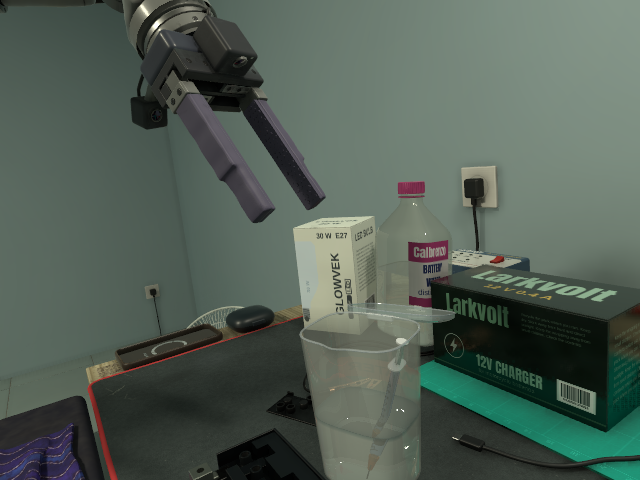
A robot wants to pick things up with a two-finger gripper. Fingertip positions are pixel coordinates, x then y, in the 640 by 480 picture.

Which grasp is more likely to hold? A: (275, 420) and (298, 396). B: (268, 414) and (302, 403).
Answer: A

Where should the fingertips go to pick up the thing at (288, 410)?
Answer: [[274, 416], [298, 400]]

